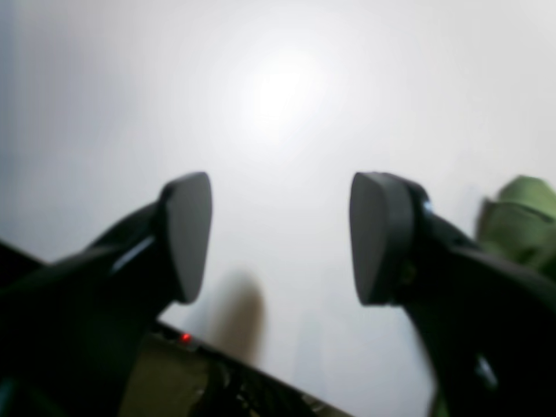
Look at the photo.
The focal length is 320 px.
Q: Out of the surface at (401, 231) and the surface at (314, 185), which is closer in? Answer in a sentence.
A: Of the surface at (401, 231) and the surface at (314, 185), the camera is closer to the surface at (401, 231).
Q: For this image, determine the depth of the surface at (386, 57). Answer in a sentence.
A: The depth at the surface at (386, 57) is 204 millimeters.
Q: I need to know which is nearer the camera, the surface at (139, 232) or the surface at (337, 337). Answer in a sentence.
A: Of the surface at (139, 232) and the surface at (337, 337), the one in front from the camera's view is the surface at (139, 232).
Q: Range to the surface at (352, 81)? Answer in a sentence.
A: Measured from the camera, the surface at (352, 81) is 194 millimeters away.
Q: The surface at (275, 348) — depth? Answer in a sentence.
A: From the viewpoint of this photo, the surface at (275, 348) is 158 millimeters away.
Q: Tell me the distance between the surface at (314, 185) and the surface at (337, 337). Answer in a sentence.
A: The surface at (314, 185) and the surface at (337, 337) sit about 84 millimeters from each other.
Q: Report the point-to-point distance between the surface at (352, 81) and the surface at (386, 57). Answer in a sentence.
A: The Euclidean distance from the surface at (352, 81) to the surface at (386, 57) measures 34 millimeters.
